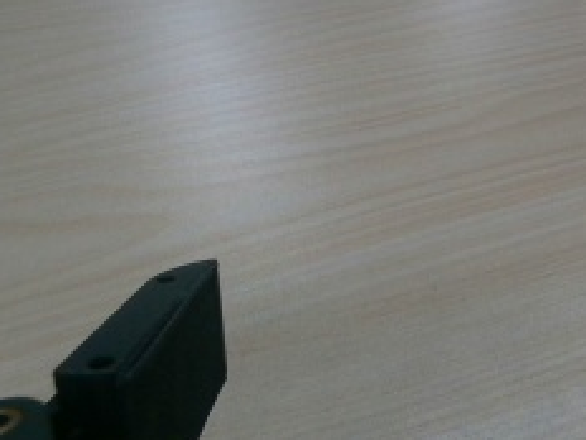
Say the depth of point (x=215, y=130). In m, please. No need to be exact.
0.22 m.

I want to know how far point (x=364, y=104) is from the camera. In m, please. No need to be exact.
0.22 m.

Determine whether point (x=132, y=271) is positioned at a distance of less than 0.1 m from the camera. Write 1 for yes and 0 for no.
0

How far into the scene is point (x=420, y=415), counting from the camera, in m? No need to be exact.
0.12 m.

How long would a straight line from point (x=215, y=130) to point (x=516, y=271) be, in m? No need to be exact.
0.12 m.

